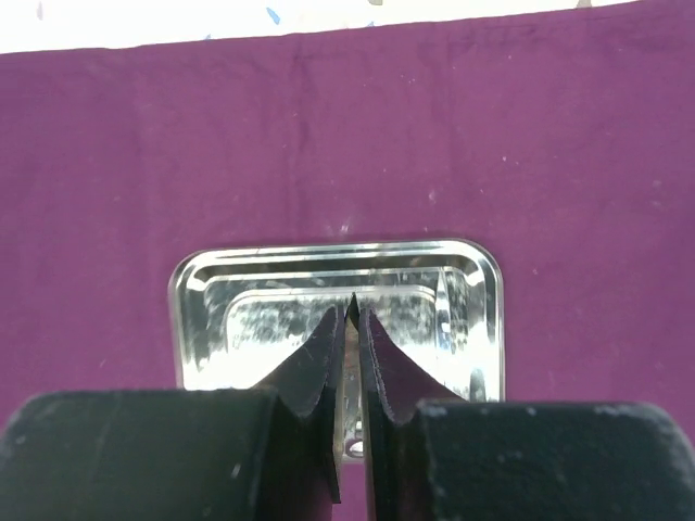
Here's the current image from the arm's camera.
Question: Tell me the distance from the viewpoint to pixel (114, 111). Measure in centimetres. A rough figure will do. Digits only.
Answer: 32

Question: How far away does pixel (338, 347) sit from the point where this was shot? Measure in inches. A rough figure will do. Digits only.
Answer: 4

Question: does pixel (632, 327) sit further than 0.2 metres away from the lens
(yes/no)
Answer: yes

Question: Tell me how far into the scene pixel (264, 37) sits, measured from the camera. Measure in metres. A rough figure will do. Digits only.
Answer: 0.30

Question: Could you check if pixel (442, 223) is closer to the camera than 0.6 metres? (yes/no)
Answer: yes

